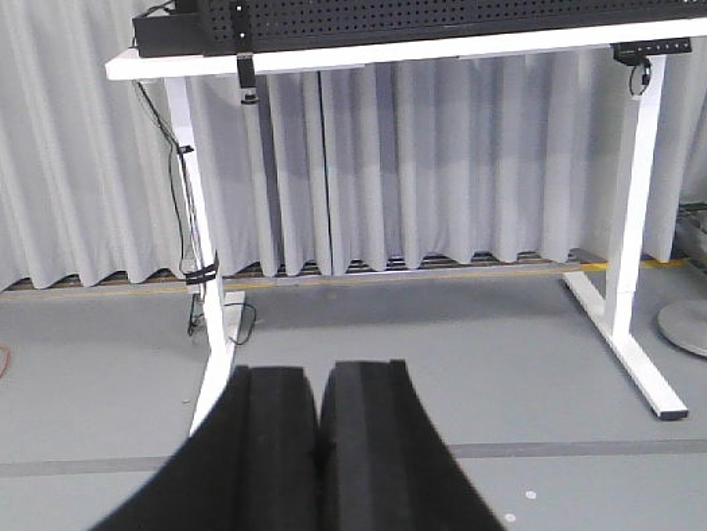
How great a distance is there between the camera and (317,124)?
1.917m

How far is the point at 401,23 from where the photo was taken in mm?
1177

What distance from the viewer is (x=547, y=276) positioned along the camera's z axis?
212.1cm

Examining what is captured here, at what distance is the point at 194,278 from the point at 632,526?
104.6 centimetres

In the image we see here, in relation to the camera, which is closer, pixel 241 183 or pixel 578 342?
pixel 578 342

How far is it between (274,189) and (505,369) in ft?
2.820

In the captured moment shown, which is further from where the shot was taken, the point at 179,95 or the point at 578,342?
the point at 578,342

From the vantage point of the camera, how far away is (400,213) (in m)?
2.096

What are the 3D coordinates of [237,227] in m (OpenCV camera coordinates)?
(-0.373, -0.123, 2.119)

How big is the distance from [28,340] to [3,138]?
61.4 cm

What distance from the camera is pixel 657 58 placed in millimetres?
1432

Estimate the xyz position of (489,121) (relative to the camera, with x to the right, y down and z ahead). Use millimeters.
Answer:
(405, -429, 2000)

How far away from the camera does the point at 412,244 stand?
2.114m

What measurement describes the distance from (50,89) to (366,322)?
3.797 feet

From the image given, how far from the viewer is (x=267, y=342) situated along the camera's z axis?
184.8 centimetres

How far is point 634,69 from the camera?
129.3cm

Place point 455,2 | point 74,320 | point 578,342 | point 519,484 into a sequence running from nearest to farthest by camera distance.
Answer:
point 455,2
point 519,484
point 578,342
point 74,320

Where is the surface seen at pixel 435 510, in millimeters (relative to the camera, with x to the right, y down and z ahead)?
(10, 30, 83)

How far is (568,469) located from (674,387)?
0.402 meters

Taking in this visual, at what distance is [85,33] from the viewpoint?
1.830m

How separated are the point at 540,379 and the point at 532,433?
8.00 inches

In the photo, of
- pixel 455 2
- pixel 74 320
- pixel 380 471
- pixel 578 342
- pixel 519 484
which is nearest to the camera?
pixel 380 471
